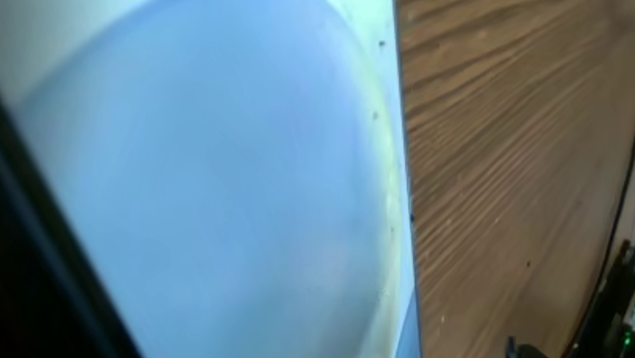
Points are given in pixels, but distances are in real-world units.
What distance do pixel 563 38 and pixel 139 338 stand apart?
18.4 cm

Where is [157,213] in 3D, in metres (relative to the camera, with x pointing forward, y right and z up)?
(0.067, -0.020, -0.004)

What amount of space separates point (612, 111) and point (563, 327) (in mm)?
161

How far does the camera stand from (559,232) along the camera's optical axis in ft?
0.86

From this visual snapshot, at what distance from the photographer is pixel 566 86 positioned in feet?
0.68

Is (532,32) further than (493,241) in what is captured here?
No

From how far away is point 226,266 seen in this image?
76 mm

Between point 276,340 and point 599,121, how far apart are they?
0.842ft

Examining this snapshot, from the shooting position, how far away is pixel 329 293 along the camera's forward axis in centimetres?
9.8

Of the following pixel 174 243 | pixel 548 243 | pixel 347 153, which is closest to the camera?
pixel 174 243

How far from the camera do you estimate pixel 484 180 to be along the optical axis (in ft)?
0.53

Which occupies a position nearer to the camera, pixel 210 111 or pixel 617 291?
pixel 210 111

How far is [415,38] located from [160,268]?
74 mm

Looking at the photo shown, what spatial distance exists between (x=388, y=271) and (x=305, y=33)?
0.196 feet

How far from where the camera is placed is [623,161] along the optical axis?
0.37 m

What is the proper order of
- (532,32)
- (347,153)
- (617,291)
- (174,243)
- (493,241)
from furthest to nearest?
(617,291) > (493,241) > (532,32) > (347,153) > (174,243)

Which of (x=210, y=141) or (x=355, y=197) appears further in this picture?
(x=355, y=197)

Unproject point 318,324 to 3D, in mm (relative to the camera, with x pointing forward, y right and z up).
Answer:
(96, 0, -27)

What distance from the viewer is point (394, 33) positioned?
10.4 centimetres

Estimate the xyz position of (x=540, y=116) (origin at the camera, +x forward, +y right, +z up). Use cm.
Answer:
(18.9, 8.7, 2.5)

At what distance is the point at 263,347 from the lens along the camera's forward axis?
0.09 m

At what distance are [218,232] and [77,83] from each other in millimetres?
27

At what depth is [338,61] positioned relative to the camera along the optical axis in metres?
0.09
